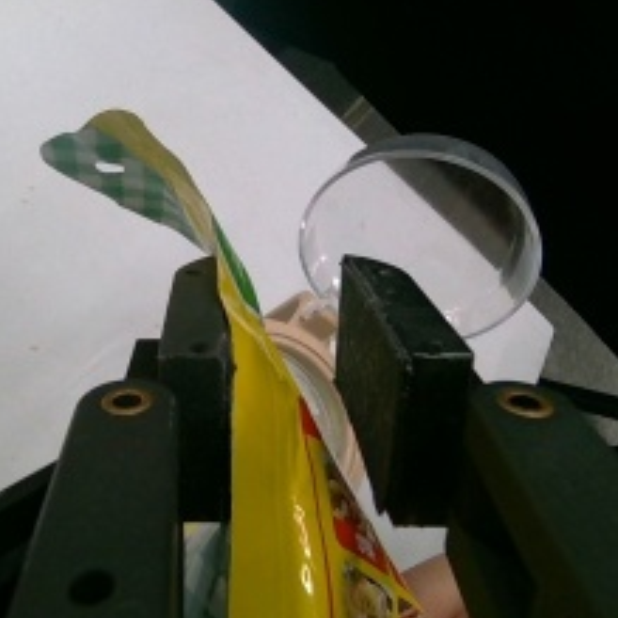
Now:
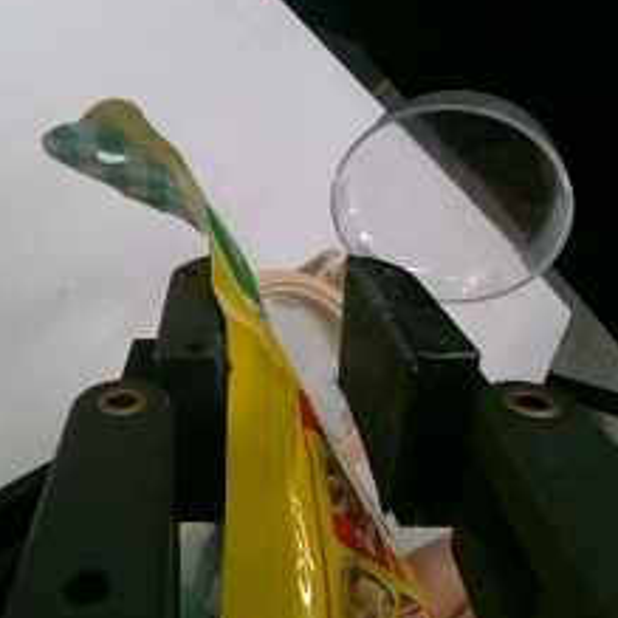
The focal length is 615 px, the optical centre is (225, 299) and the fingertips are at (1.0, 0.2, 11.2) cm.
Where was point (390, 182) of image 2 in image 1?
[360, 225]
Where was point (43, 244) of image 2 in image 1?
[26, 287]
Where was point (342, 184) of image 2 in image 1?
[310, 232]
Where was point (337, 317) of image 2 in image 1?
[313, 362]
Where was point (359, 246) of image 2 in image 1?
[332, 289]
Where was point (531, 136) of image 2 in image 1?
[495, 181]
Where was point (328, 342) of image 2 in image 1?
[306, 388]
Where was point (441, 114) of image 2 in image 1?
[405, 159]
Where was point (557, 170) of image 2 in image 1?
[523, 213]
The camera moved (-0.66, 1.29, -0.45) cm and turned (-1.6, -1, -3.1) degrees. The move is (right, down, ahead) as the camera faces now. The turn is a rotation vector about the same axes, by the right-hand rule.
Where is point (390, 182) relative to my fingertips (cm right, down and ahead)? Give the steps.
In image 1: (360, 225)
Lens distortion: small
Corrected for the turn = (360, 225) rotated by (1.6, 1, 3.1) degrees = (376, 215)
Disparity in y = 215 − 182 = 33 px
Pixels from centre = 215 − 299 = -84 px
Depth = (focal length × move down − pixels from centre × move ahead) ÷ disparity = (615 × 1.29 − (-84) × (-0.45)) ÷ 33 = (793.35 − 37.8) ÷ 33 = 755.55 ÷ 33 = 22.9 cm
Right of the camera = (x − centre x) × depth ÷ focal length = (390 − 225) × 22.9 ÷ 615 = 6.1 cm
Down from the camera = (y − centre y) × depth ÷ focal length = (182 − 299) × 22.9 ÷ 615 = -4.4 cm
From the fingertips = (right, down, depth) − fingertips = (6.1, -4.4, 22.9) − (1.0, 0.2, 11.2) = (5.1, -4.6, 11.7) cm
Would closing now pinch that exact spot? no
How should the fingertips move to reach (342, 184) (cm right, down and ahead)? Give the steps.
In image 1: (310, 232)
Lens distortion: small
Corrected for the turn = (310, 232) rotated by (1.6, 1, 3.1) degrees = (325, 219)
Disparity in y = 219 − 184 = 35 px
Pixels from centre = 219 − 299 = -80 px
Depth = (focal length × move down − pixels from centre × move ahead) ÷ disparity = (615 × 1.29 − (-80) × (-0.45)) ÷ 35 = (793.35 − 36) ÷ 35 = 757.35 ÷ 35 = 21.6 cm
Right of the camera = (x − centre x) × depth ÷ focal length = (342 − 225) × 21.6 ÷ 615 = 4.1 cm
Down from the camera = (y − centre y) × depth ÷ focal length = (184 − 299) × 21.6 ÷ 615 = -4.0 cm
From the fingertips = (right, down, depth) − fingertips = (4.1, -4.0, 21.6) − (1.0, 0.2, 11.2) = (3.1, -4.2, 10.4) cm
Would closing now pinch that exact spot? no
